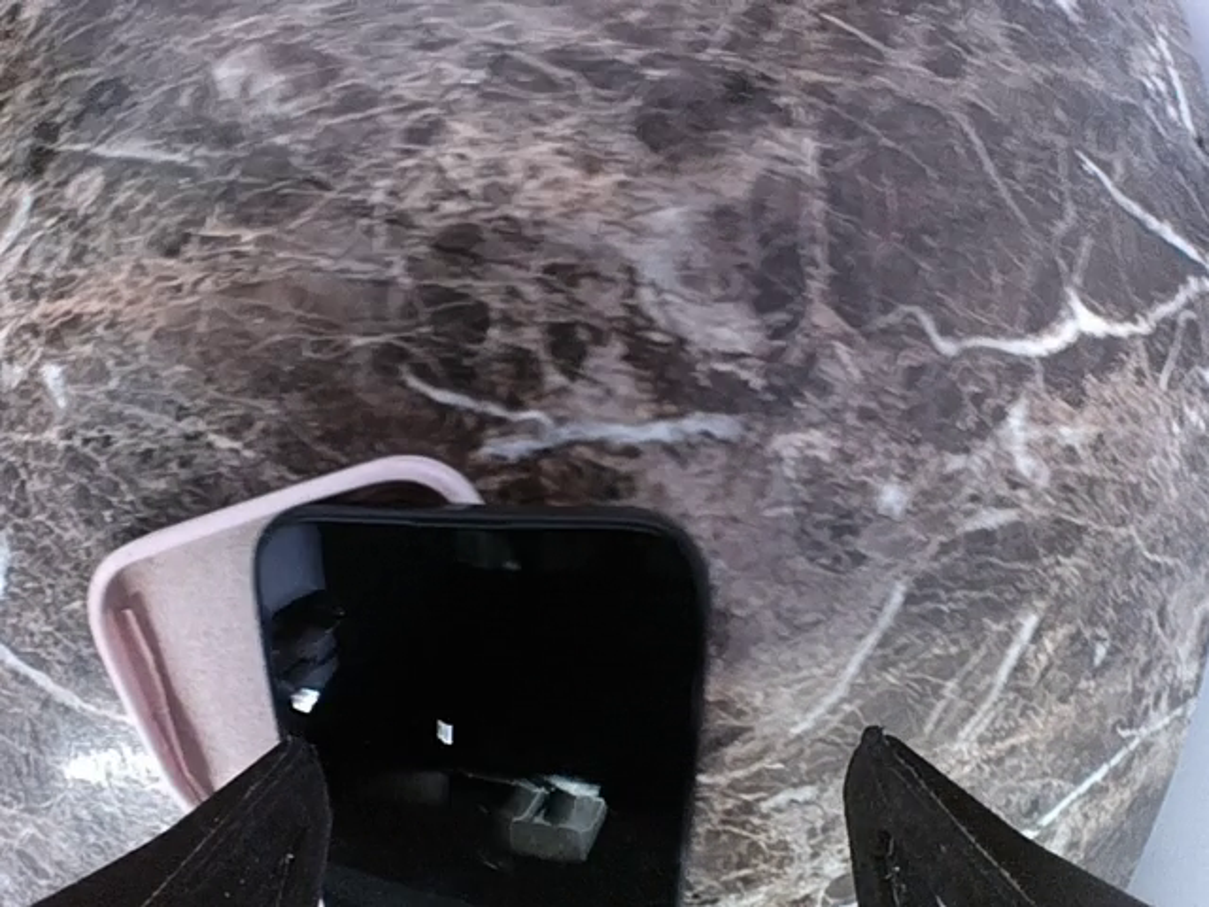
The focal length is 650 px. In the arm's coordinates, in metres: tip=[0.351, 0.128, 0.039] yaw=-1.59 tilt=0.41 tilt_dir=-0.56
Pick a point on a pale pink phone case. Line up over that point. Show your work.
Pale pink phone case: pixel (174, 622)
Going straight down, the gripper lands at: (585, 773)
Gap right in the image ≈ -0.073 m
Gap up in the image ≈ 0.021 m
Image right, in the arm's axes = (cos(yaw), sin(yaw)) = (cos(-1.59), sin(-1.59)) = (-0.019, -1.000)
Image up, in the arm's axes = (-sin(yaw), cos(yaw)) = (1.000, -0.019)
Move = gap right × image right + gap up × image up = -0.073 × (-0.019, -1.000) + 0.021 × (1.000, -0.019) = (0.022, 0.073) m
Goal = tip + move = (0.351, 0.128) + (0.022, 0.073) = (0.373, 0.201) m
Length of the move = √(0.022² + 0.073²) = 0.076 m
Already lined up (within 0.02 m)? 0.076 ≥ 0.02, so no
